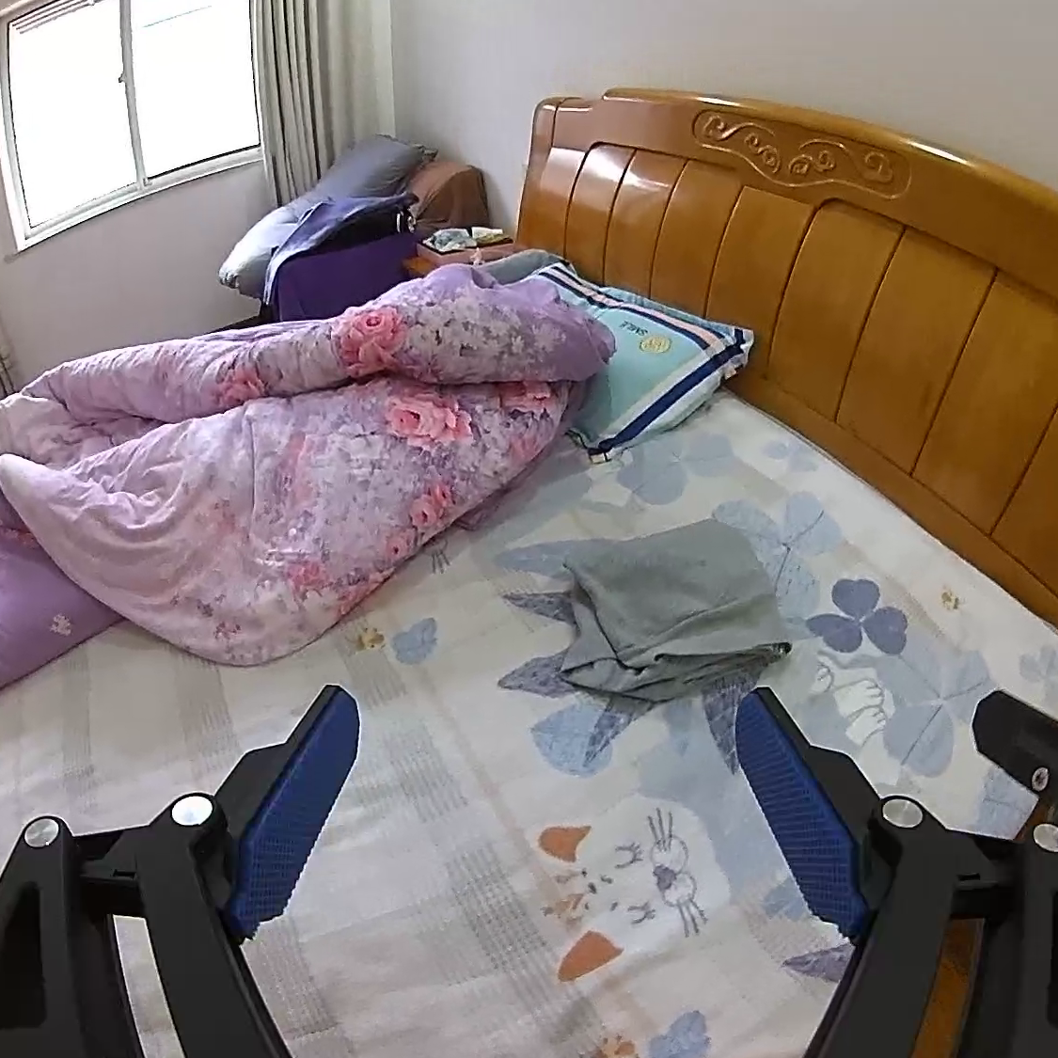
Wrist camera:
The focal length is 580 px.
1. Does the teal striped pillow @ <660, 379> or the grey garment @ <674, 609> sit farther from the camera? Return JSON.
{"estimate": "teal striped pillow"}
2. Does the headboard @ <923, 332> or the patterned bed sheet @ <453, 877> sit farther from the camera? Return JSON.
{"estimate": "headboard"}
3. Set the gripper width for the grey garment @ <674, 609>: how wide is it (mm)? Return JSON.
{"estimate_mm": 245}
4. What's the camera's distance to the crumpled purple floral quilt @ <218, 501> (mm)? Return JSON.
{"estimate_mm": 682}
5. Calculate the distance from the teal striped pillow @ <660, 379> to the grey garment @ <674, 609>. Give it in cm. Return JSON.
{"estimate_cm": 48.6}
